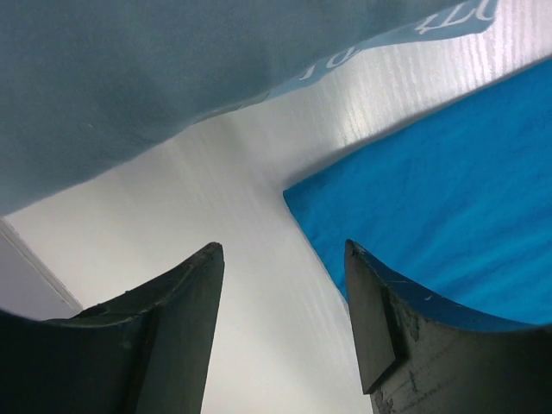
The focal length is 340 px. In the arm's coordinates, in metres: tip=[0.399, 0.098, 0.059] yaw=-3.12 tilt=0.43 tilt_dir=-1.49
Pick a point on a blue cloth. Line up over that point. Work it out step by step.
Blue cloth: at (104, 79)
Going straight down, the gripper lands at: (285, 210)
Offset right in the image ≈ -0.056 m
Offset up in the image ≈ 0.073 m
Image right, in the arm's axes = (cos(yaw), sin(yaw)) = (cos(-3.12), sin(-3.12)) = (-1.000, -0.022)
Image up, in the arm's axes = (-sin(yaw), cos(yaw)) = (0.022, -1.000)
Move = offset right × image right + offset up × image up = -0.056 × (-1.000, -0.022) + 0.073 × (0.022, -1.000) = (0.058, -0.072) m
New position = tip + move = (0.399, 0.098) + (0.058, -0.072) = (0.457, 0.026) m
Length of the move = √(0.058² + (-0.072)²) = 0.092 m
Lined up to begin with (within 0.02 m)? 0.092 ≥ 0.02, so no
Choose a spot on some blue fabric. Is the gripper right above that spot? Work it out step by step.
Blue fabric: at (445, 198)
Going straight down, the gripper lands at: (285, 210)
Offset right in the image ≈ 0.086 m
Offset up in the image ≈ 0.007 m
Image right, in the arm's axes = (cos(yaw), sin(yaw)) = (cos(-3.12), sin(-3.12)) = (-1.000, -0.022)
Image up, in the arm's axes = (-sin(yaw), cos(yaw)) = (0.022, -1.000)
Move = offset right × image right + offset up × image up = 0.086 × (-1.000, -0.022) + 0.007 × (0.022, -1.000) = (-0.086, -0.009) m
New position = tip + move = (0.399, 0.098) + (-0.086, -0.009) = (0.313, 0.089) m
Length of the move = √((-0.086)² + (-0.009)²) = 0.086 m
Lined up (within 0.02 m)? 0.086 ≥ 0.02, so no
